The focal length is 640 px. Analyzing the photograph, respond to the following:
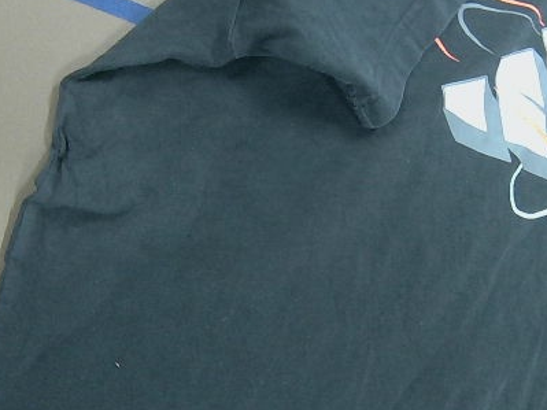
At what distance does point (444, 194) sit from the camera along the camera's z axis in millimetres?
358

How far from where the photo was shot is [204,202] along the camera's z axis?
0.30m

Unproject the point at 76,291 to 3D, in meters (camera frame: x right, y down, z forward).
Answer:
(-0.084, 0.037, 0.277)

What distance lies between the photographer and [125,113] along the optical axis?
0.966 ft

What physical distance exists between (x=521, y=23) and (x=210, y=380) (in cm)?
28.7

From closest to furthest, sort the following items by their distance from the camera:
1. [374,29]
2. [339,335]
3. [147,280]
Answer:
[147,280]
[339,335]
[374,29]

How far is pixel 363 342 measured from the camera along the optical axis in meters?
0.33

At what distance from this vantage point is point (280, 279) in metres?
0.31

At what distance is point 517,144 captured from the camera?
15.16 inches

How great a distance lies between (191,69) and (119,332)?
127 millimetres

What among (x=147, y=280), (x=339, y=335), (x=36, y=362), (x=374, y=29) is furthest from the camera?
(x=374, y=29)

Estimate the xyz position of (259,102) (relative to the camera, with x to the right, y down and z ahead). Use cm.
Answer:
(-0.7, -5.1, 32.1)

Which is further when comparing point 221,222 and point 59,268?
point 221,222

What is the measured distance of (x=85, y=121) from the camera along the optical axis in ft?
0.94

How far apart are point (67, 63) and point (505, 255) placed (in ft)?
0.85

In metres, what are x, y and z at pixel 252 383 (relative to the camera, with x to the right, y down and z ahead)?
(-0.010, 0.085, 0.301)

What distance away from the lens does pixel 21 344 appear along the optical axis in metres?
0.27

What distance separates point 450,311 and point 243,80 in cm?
16.9

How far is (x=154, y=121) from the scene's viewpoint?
0.30 m

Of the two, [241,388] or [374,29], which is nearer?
[241,388]

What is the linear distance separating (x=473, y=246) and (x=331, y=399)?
0.12 metres

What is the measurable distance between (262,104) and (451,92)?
0.12 meters

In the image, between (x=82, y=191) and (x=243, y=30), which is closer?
(x=82, y=191)
